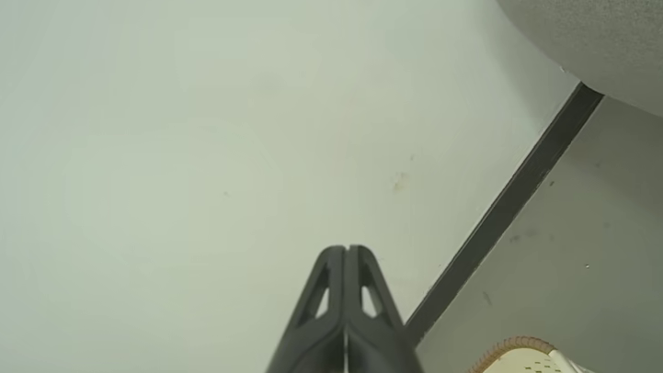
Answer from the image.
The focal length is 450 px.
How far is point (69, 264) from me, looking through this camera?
The camera is 63.8 cm from point (69, 264).
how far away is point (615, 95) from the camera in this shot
Close to 46.3 cm.
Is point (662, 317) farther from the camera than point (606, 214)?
no
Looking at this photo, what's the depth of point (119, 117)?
I'd say 56.5 cm.
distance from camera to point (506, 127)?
I'd estimate 65.1 cm.
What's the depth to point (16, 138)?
55.6 cm from the camera.
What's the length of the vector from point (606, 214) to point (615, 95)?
roughly 18.7 cm
